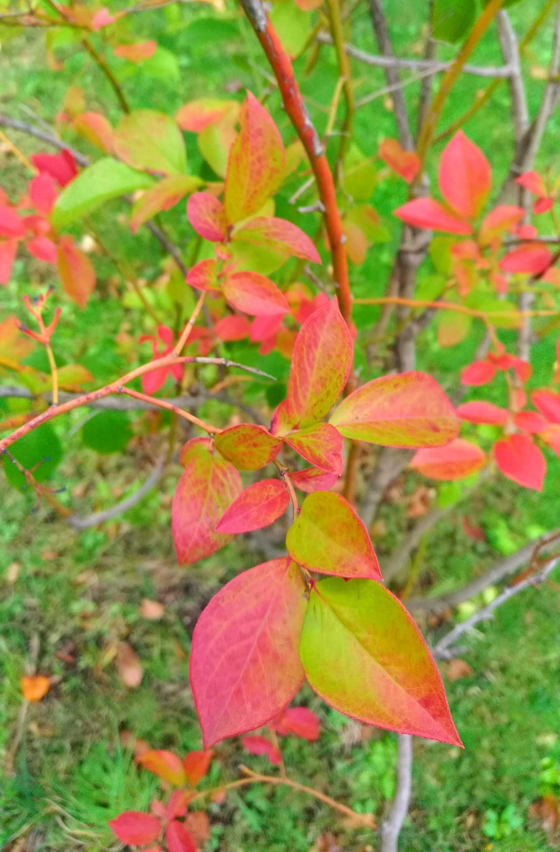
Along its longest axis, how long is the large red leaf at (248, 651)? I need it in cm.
5.4cm
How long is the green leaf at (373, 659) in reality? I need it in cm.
5.6cm
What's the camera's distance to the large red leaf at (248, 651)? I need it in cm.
18.6cm
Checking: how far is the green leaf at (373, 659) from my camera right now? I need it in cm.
18.2cm
